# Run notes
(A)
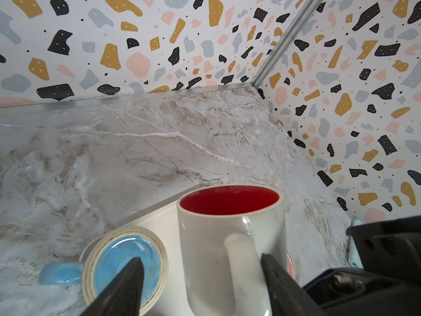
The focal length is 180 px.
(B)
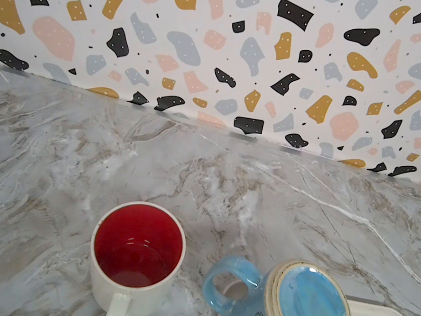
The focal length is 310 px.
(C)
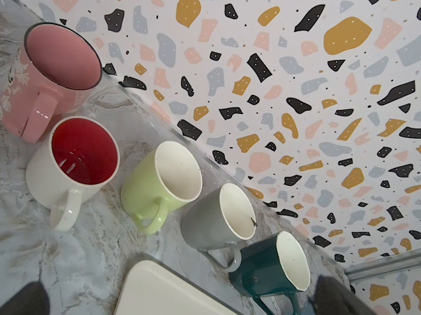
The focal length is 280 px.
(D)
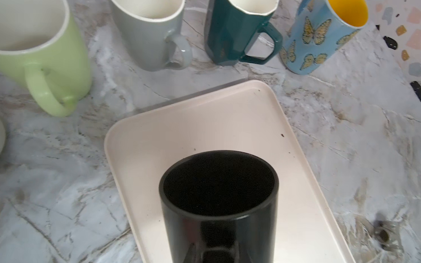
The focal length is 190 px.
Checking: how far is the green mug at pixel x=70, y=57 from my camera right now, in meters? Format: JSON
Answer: {"estimate_m": 0.197}
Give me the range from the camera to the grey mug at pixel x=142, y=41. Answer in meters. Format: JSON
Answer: {"estimate_m": 0.230}
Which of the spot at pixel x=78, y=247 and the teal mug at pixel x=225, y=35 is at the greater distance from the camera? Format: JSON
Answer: {"estimate": "teal mug at pixel x=225, y=35"}
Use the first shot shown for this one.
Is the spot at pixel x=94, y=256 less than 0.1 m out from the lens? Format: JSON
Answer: {"estimate": false}
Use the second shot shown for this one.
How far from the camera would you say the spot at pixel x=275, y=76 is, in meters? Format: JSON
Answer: {"estimate_m": 0.505}
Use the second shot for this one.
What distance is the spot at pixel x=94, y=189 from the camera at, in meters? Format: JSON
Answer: {"estimate_m": 0.397}
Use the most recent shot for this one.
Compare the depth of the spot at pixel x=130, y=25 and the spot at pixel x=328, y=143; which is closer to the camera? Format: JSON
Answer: {"estimate": "spot at pixel x=130, y=25"}
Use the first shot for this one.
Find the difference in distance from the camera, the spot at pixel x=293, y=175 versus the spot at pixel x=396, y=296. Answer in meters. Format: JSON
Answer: {"estimate_m": 0.485}
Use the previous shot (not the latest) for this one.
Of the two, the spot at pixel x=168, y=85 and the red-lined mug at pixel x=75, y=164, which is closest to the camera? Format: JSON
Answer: {"estimate": "red-lined mug at pixel x=75, y=164"}
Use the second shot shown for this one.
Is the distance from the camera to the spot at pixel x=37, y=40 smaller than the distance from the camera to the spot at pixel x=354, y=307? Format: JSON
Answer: {"estimate": false}
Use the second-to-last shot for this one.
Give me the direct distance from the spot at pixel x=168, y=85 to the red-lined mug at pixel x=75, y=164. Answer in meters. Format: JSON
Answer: {"estimate_m": 0.245}
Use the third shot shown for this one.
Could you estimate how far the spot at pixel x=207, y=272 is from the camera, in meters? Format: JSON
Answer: {"estimate_m": 0.481}
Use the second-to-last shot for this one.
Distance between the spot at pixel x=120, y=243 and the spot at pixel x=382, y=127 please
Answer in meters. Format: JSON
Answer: {"estimate_m": 0.515}
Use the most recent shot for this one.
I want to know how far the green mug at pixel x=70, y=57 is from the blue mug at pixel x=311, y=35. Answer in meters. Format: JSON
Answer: {"estimate_m": 0.320}
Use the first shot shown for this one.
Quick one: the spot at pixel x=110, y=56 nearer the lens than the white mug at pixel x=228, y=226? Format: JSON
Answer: {"estimate": false}
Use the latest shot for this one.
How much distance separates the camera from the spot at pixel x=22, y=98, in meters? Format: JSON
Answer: {"estimate_m": 0.246}
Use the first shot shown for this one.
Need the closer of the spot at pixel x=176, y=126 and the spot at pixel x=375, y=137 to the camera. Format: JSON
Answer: {"estimate": "spot at pixel x=176, y=126"}
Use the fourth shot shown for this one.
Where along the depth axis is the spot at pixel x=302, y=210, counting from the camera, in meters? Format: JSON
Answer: {"estimate_m": 0.287}
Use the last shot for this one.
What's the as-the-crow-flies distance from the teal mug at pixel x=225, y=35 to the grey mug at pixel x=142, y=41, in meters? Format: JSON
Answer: {"estimate_m": 0.107}
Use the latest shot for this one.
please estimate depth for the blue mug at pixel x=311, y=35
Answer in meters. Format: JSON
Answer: {"estimate_m": 0.302}
